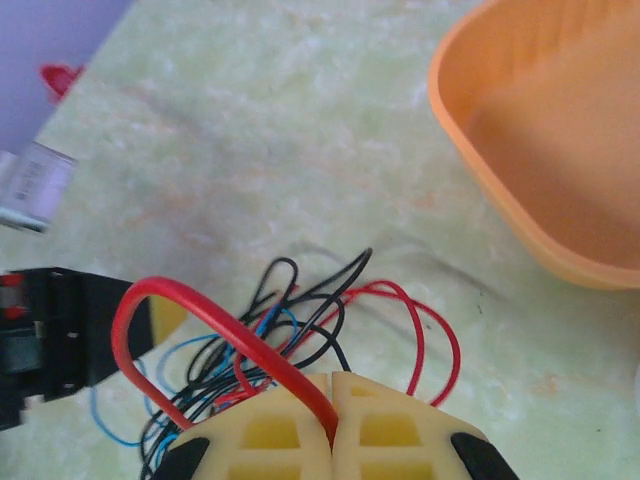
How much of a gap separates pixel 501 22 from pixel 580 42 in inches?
2.69

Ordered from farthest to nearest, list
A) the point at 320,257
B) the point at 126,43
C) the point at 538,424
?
the point at 126,43
the point at 320,257
the point at 538,424

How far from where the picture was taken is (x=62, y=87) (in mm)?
511

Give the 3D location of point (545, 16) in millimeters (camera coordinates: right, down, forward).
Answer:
(124, -124, 214)

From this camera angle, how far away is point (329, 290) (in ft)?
0.83

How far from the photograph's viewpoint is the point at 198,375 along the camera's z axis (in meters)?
0.26

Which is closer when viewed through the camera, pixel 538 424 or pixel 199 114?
pixel 538 424

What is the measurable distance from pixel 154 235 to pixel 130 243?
2.6 cm

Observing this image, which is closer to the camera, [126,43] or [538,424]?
[538,424]

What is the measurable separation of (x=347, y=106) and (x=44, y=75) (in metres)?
0.43

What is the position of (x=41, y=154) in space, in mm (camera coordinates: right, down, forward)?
(-142, -44, 195)

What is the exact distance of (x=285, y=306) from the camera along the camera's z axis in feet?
0.85

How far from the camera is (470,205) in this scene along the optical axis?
0.24m

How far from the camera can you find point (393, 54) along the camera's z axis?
29.4 cm

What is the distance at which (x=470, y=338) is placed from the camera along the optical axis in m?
0.21

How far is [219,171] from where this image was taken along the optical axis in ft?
1.06

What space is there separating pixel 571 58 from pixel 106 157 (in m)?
0.40

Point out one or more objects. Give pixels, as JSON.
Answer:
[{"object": "red cable", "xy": [200, 305]}]
